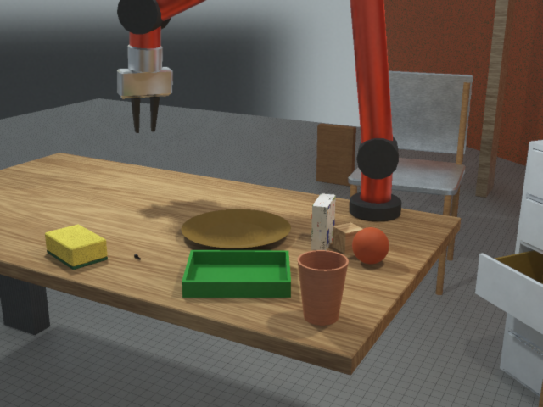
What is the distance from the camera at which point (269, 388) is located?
6.907 ft

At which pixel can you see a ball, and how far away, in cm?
(370,245), 117.1 cm

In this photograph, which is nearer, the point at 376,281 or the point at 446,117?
the point at 376,281

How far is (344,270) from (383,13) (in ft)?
1.98

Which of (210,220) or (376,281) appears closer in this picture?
(376,281)

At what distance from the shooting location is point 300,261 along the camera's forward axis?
3.280 ft

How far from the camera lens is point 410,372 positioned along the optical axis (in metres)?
2.19

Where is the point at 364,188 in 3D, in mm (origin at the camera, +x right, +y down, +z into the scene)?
(201, -32, 1433)

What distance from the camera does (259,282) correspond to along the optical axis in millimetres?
1071

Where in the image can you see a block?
(344, 236)

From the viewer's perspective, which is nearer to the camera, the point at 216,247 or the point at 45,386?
the point at 216,247

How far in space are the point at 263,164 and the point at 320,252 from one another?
11.948 feet

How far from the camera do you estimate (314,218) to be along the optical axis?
4.097 feet

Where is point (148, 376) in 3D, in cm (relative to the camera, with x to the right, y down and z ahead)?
(-40.3, 56.7, 216.6)

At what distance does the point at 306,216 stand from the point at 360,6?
452mm

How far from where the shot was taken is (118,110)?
21.438 ft

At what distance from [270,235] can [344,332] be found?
1.278 ft

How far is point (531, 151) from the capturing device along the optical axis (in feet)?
6.46

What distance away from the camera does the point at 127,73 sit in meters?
1.41
